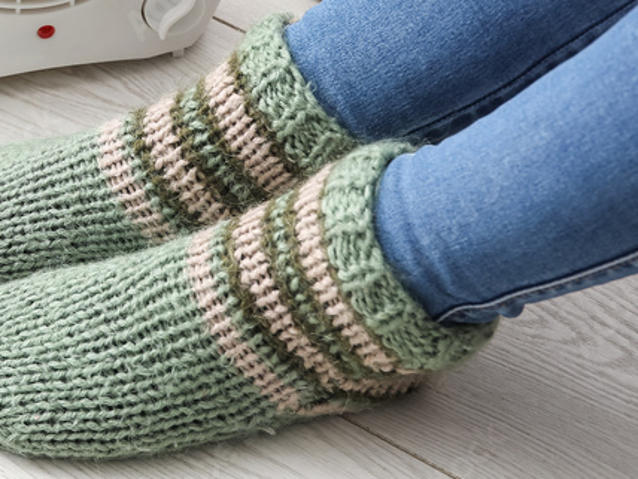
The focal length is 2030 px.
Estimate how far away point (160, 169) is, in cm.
92.8
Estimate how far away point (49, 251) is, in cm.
95.2
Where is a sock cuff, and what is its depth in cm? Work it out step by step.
Pixel: (374, 270)
Opposite edges: (330, 166), (431, 369)
Apparent size = sqrt((431 - 330)**2 + (369 - 166)**2) = 227 px
Actual size ~ 9.3 cm
Depth = focal length * actual size / apparent size = 2030 * 9.3 / 227 = 83.2 cm
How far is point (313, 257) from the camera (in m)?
0.840
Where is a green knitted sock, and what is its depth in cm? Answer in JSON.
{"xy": [199, 332], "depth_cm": 87.4}
